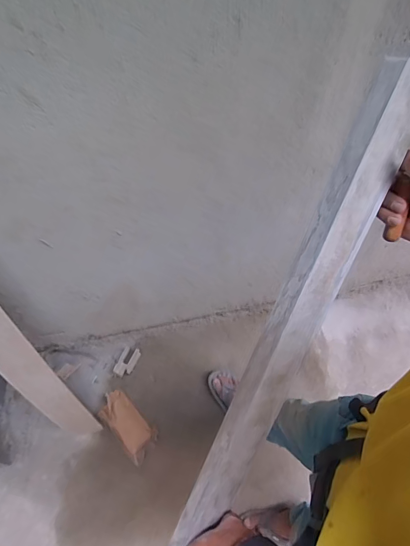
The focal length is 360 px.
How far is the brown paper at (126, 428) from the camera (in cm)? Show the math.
Endpoints: (105, 395), (147, 448)
Actual size ≈ 23.8 cm
Size in the image = sqrt((147 - 105)^2 + (448 - 395)^2) = 68 px
Depth = focal length * actual size / size in the image = 360 * 23.8 / 68 = 126.0 cm
